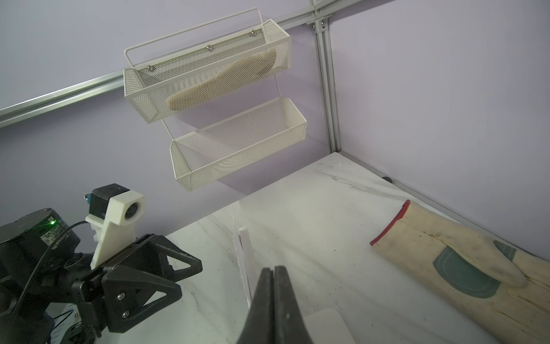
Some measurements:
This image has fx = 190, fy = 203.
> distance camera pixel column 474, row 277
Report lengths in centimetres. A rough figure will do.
28 centimetres
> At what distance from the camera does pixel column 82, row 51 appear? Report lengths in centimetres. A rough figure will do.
41 centimetres
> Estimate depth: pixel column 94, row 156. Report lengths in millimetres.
484 millimetres
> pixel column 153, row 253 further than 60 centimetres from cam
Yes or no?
no
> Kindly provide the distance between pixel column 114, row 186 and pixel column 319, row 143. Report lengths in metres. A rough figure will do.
0.59 metres
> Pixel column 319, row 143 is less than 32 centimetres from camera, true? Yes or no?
no
